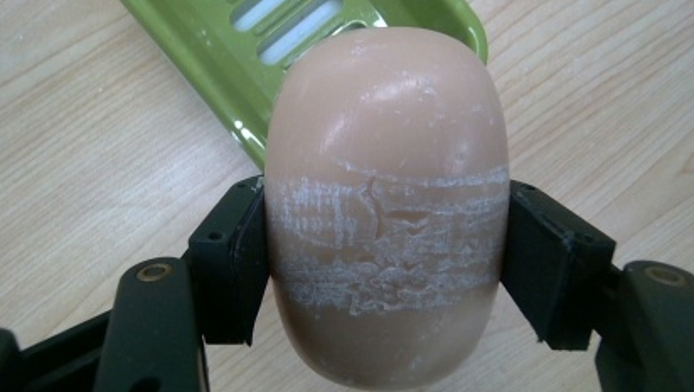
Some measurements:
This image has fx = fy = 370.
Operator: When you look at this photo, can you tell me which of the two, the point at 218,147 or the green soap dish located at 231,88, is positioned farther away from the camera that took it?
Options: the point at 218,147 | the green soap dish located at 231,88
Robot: the point at 218,147
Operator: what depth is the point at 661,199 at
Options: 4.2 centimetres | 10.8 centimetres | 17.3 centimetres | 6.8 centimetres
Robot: 17.3 centimetres
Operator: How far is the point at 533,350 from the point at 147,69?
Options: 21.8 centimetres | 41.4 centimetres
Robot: 21.8 centimetres
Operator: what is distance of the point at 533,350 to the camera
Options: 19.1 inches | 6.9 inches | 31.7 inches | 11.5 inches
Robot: 6.9 inches
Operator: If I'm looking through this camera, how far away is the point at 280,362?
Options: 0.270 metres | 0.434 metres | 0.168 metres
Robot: 0.168 metres
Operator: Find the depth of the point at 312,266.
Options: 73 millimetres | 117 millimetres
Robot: 73 millimetres
